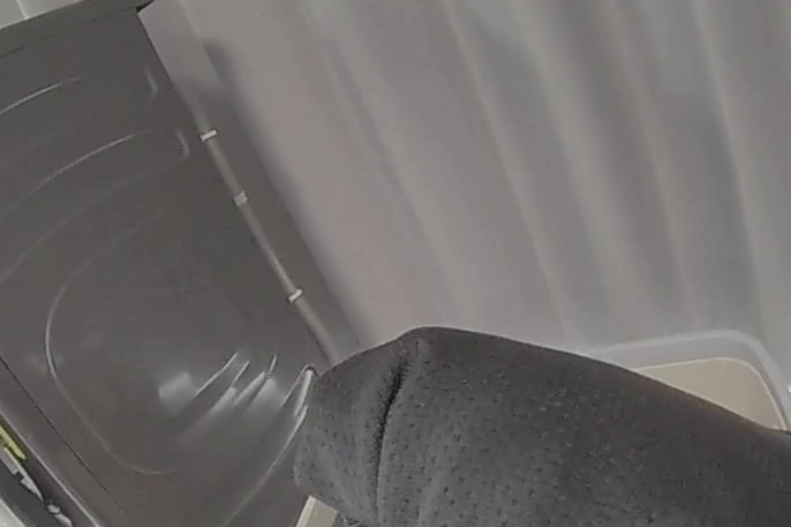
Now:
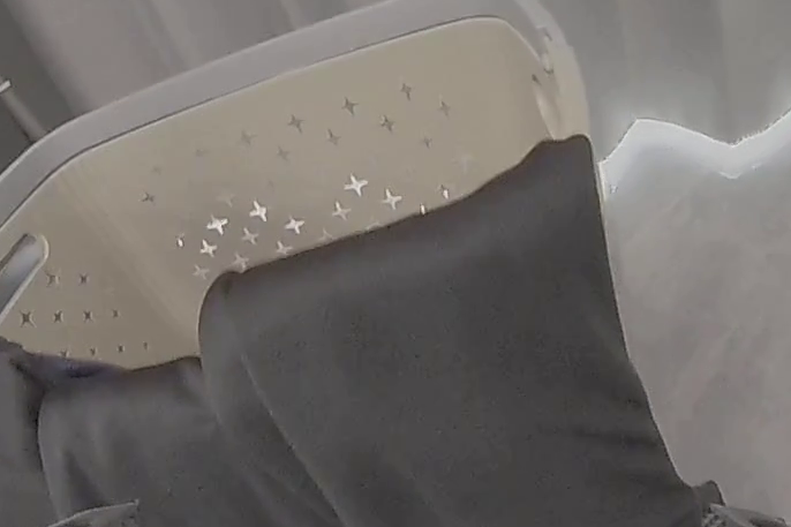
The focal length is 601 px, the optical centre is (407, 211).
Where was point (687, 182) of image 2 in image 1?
out of view
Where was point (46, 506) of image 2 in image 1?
out of view
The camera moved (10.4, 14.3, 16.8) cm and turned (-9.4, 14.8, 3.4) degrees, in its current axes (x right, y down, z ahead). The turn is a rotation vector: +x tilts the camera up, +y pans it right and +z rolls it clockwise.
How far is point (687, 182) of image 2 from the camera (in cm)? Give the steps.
Same point in image 1: out of view, so can't triangulate
Estimated depth ≈ 66.5 cm
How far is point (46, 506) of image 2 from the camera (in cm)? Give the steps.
Same point in image 1: out of view, so can't triangulate
Estimated depth ≈ 19.5 cm
